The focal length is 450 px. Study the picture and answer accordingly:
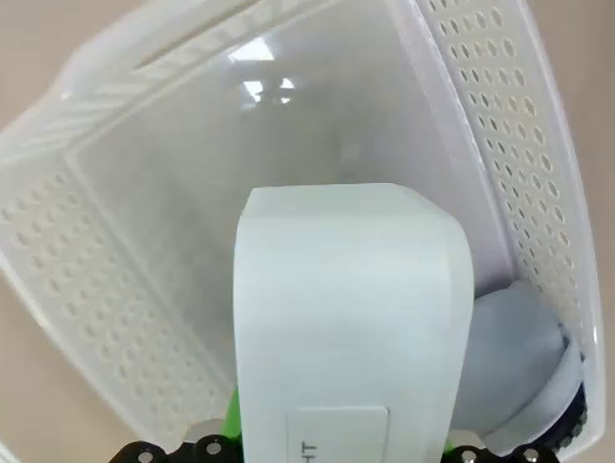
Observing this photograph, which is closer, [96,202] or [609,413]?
[96,202]

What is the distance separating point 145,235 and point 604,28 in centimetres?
28.4

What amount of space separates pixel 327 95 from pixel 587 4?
163 mm

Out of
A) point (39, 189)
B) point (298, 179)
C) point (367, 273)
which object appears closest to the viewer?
point (367, 273)

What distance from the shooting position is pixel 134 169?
0.213 m

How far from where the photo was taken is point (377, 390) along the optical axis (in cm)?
8.6

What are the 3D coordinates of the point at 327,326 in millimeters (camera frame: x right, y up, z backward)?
(4, -17, -82)

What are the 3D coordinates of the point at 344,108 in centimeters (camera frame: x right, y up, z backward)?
(1.8, 5.9, -21.2)

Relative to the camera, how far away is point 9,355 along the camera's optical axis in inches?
9.62

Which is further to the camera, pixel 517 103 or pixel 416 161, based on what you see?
pixel 416 161

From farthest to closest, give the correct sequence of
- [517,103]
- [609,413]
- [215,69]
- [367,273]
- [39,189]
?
[609,413] > [215,69] > [39,189] > [517,103] > [367,273]

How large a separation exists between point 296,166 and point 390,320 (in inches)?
5.80

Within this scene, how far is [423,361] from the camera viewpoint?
3.34 inches

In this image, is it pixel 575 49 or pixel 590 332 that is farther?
pixel 575 49

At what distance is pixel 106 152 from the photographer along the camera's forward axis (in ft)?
0.685

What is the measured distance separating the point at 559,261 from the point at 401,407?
0.138 metres

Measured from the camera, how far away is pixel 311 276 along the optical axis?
8.1 cm

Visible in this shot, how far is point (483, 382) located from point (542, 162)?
10.5 centimetres

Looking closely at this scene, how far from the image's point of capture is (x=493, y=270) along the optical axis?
0.806ft

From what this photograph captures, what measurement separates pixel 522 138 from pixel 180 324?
0.197 metres

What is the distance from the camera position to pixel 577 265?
0.171 meters

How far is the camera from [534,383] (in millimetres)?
182

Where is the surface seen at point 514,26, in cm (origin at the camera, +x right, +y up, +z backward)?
(7.3, 7.3, -13.6)
